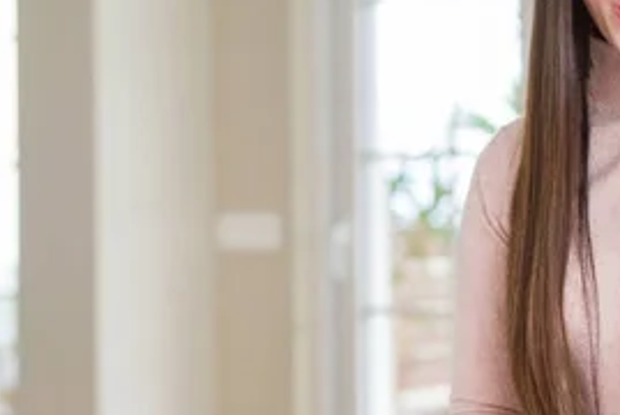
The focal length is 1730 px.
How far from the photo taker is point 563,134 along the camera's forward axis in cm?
166

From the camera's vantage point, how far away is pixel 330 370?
178 inches

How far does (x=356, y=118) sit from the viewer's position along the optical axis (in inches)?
176

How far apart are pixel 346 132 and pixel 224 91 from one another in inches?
17.7

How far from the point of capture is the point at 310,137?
14.9 feet

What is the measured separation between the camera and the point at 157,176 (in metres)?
4.74

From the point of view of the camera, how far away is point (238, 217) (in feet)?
15.5

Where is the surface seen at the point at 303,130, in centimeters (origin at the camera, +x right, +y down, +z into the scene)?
(-2, -20, 455)

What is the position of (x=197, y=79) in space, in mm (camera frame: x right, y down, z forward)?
(-312, -354, 4797)

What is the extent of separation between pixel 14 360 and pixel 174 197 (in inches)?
46.4

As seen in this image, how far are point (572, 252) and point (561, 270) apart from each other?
3 cm

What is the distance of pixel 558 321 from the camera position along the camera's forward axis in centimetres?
160

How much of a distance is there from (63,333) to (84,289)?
16 cm

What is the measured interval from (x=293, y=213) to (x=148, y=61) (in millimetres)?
597

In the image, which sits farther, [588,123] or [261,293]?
[261,293]

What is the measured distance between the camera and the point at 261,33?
4.65m

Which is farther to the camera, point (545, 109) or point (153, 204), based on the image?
point (153, 204)

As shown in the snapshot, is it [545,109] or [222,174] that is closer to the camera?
[545,109]

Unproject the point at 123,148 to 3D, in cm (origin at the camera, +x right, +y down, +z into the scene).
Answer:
(-50, -16, 465)

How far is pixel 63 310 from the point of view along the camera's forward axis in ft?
15.6

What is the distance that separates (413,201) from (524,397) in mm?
2748
